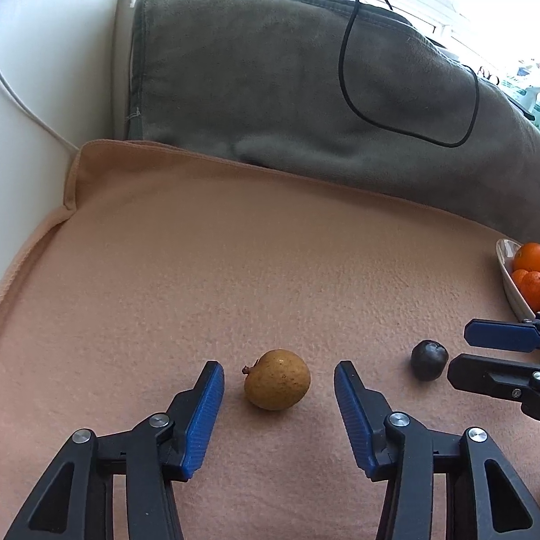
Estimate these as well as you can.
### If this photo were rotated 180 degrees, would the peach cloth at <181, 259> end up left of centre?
no

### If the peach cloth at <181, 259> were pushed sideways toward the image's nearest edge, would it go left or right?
left

